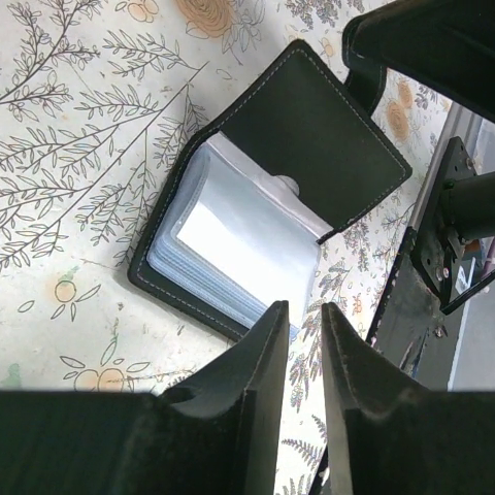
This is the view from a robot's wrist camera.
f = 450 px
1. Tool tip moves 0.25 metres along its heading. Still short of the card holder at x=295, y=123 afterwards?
No.
